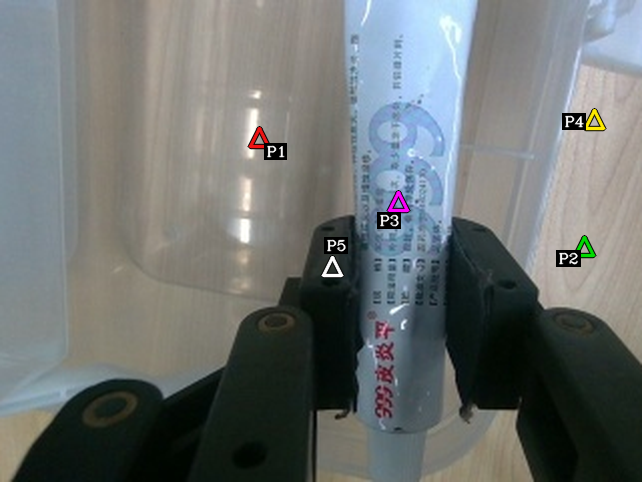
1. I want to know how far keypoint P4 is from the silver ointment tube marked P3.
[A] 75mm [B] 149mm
[B] 149mm
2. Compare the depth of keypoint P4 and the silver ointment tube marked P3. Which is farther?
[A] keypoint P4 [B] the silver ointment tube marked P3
[A] keypoint P4
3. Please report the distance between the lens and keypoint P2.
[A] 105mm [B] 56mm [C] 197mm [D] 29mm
[C] 197mm
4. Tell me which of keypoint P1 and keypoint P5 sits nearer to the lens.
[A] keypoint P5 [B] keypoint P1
[A] keypoint P5
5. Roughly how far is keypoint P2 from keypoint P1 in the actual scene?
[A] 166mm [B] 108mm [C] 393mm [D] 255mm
[A] 166mm
